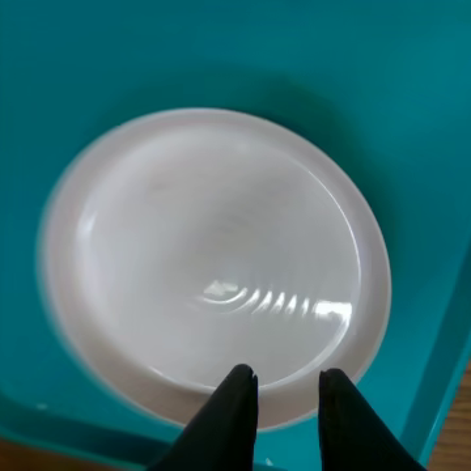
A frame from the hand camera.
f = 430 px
In the image seen by the wrist camera, must the arm shift upward or downward to aim at the large teal plastic serving tray at [420, 84]? Tell me briefly.
Answer:
In the picture, up.
